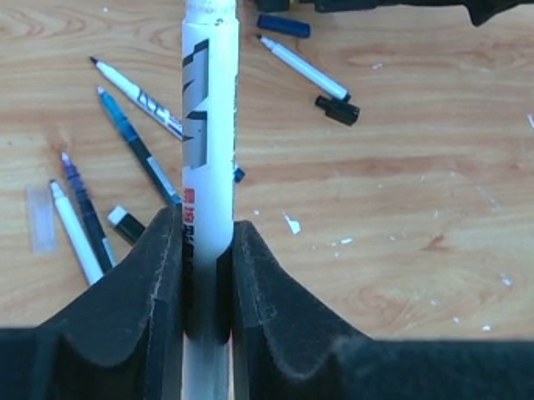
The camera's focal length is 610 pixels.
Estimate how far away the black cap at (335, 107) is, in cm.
45.1
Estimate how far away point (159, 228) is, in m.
0.13
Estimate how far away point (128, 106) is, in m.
0.42
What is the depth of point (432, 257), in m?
0.46
